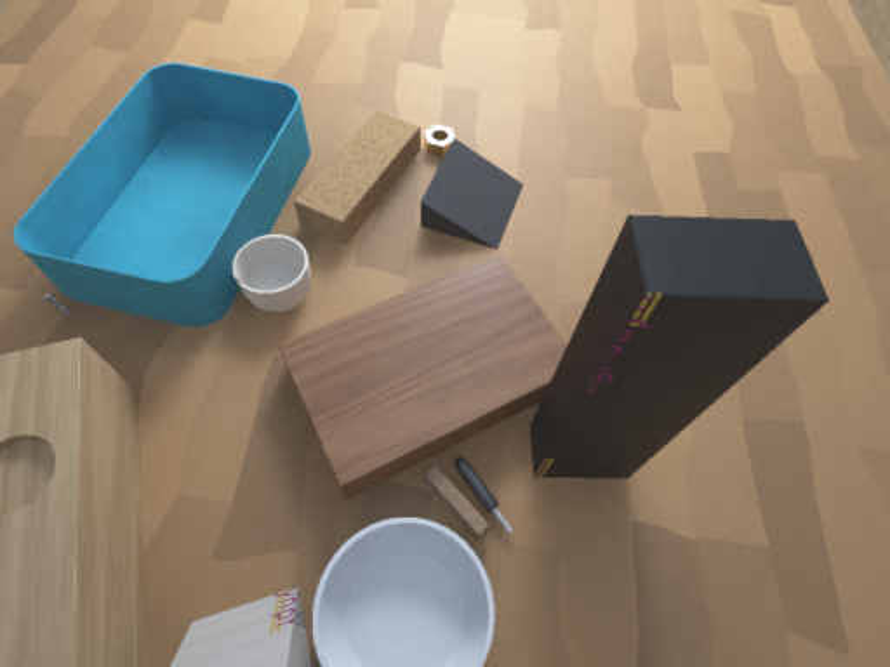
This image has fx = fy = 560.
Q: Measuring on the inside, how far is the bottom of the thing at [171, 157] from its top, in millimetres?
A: 56 millimeters
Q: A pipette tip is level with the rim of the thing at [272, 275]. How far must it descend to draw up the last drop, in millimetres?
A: 27 millimeters
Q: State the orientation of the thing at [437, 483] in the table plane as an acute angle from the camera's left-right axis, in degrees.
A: 48°
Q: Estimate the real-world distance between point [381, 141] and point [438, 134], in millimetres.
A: 68 millimeters
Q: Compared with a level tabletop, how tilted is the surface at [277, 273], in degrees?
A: 0°
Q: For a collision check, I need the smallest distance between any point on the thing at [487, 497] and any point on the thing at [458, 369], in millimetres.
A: 10 millimeters
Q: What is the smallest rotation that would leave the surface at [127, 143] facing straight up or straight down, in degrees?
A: 90°
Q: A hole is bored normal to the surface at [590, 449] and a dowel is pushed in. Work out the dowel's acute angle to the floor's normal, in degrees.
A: 90°
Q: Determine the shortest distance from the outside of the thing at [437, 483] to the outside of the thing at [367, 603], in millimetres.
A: 14 millimeters
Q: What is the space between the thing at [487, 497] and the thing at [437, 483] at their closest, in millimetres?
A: 7 millimeters
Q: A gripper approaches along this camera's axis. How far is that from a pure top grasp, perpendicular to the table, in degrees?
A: 31°
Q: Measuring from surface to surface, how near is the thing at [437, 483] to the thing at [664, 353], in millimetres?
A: 47 millimeters
